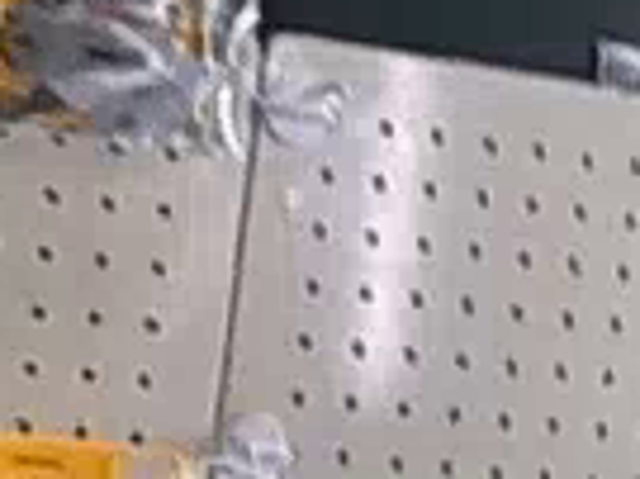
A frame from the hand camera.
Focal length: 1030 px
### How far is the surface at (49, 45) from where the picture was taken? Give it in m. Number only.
0.417

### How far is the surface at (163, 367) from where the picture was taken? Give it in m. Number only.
0.517

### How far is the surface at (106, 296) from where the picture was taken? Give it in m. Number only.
0.507

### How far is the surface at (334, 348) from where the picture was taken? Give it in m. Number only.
0.548

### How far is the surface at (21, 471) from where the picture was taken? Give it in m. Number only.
0.411

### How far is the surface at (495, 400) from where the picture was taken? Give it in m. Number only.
0.578

